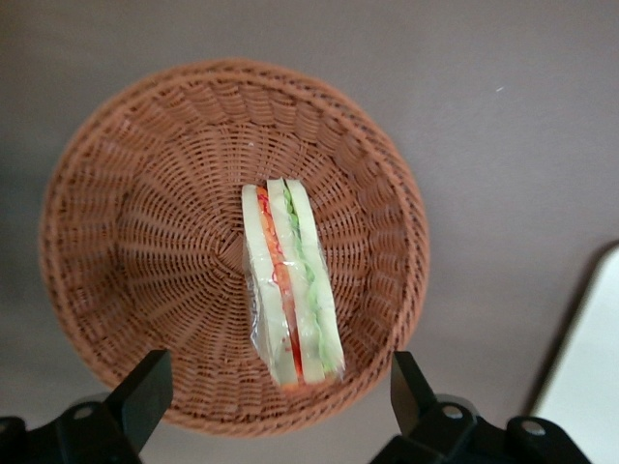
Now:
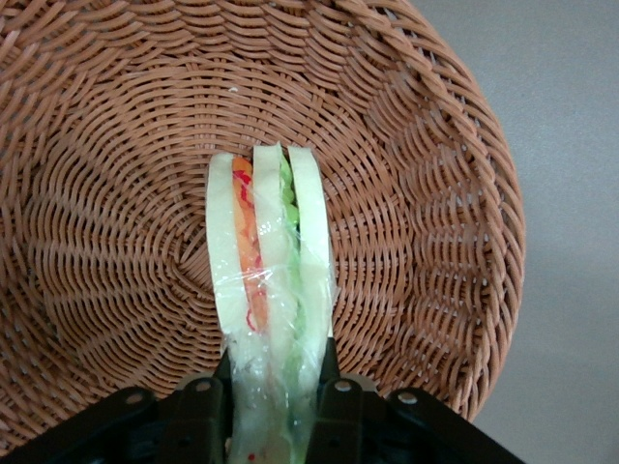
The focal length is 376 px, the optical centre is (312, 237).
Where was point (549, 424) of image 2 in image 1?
[472, 361]
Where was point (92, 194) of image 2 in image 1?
[162, 212]
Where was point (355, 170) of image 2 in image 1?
[328, 192]
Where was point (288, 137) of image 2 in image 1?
[286, 173]
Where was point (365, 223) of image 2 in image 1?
[336, 225]
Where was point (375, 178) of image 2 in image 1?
[342, 196]
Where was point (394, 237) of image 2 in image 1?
[355, 233]
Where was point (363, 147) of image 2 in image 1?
[333, 177]
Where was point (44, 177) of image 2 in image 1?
[130, 202]
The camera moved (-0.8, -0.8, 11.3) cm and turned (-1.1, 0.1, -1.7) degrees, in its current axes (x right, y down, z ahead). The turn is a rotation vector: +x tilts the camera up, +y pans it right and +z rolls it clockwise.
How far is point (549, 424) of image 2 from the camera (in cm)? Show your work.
In image 1: (472, 361)
Lens distortion: small
Corrected for the turn = (472, 361) rotated by (1.1, -0.1, 1.7) degrees = (467, 358)
Parallax in x = 467 - 549 = -82 px
Pixels from centre = 467 - 312 = 155 px
Depth = (focal length * move right - pixels from centre * move ahead) / parallax = (376 * (-0.8) - 155 * 11.3) / (-82) = (-300.8 - 1751.5) / (-82) = -2052.3 / (-82) = 25.0 cm
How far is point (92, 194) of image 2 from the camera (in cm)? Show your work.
In image 1: (162, 212)
Lens distortion: small
Corrected for the turn = (162, 212) rotated by (1.1, -0.1, 1.7) degrees = (162, 200)
Parallax in x = 162 - 92 = 70 px
Pixels from centre = 162 - 312 = -150 px
Depth = (focal length * move right - pixels from centre * move ahead) / parallax = (376 * (-0.8) - (-150) * 11.3) / 70 = (-300.8 - (-1695)) / 70 = 1394.2 / 70 = 19.9 cm
